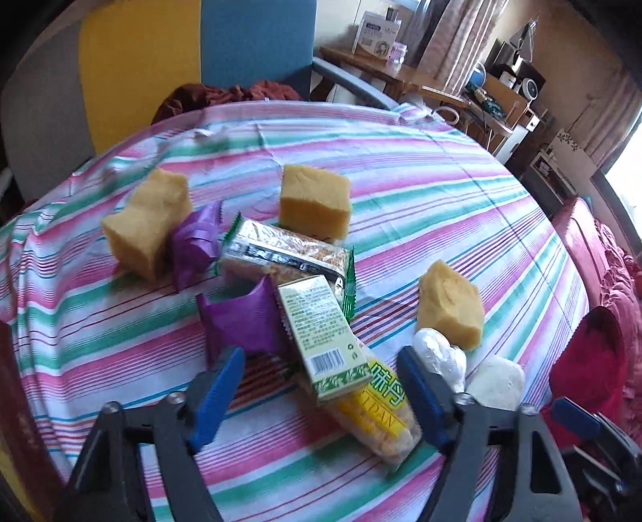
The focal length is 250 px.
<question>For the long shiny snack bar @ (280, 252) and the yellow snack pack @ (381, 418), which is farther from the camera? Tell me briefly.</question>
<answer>the long shiny snack bar</answer>
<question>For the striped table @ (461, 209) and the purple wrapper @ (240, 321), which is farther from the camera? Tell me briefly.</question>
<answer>the striped table</answer>
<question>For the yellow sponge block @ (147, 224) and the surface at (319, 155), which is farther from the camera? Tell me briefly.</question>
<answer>the surface at (319, 155)</answer>
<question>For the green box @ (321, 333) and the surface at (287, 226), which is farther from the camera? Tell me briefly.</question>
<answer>the surface at (287, 226)</answer>
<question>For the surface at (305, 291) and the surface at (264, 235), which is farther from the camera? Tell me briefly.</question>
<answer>the surface at (264, 235)</answer>
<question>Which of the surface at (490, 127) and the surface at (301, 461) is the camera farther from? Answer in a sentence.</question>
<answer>I'd go with the surface at (490, 127).</answer>
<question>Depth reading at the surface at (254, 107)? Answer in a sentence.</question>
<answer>The surface at (254, 107) sits about 0.274 m away.</answer>
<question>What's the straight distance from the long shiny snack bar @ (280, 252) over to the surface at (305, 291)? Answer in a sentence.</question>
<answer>I'd say 0.048 m.</answer>
